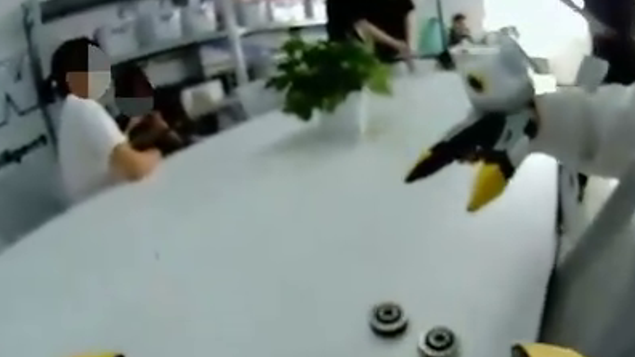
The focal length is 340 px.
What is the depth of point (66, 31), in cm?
181.2
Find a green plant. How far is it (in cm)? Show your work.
Location: (319, 72)
Opposite edges: (272, 87), (375, 55)
Span in pixels = √((375 − 272)² + (87 − 55)²) = 108 px
Actual span ≈ 29.7 cm
Distance from the camera = focal length × actual span ÷ span in pixels = 340 × 29.7 ÷ 108 = 93.5 cm
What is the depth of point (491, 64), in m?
0.297
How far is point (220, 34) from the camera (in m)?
2.226
